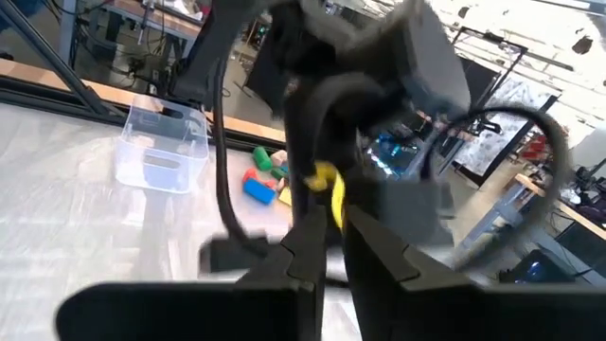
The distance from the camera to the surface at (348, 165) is 0.210m.
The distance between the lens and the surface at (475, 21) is 3.794m.
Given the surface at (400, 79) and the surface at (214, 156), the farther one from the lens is the surface at (214, 156).
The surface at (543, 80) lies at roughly 3.655m from the camera.
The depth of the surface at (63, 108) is 0.573m.
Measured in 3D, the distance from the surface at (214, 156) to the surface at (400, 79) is 0.591m.
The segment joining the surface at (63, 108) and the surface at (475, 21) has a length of 4.488m.
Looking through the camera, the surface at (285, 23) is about 0.255m away.
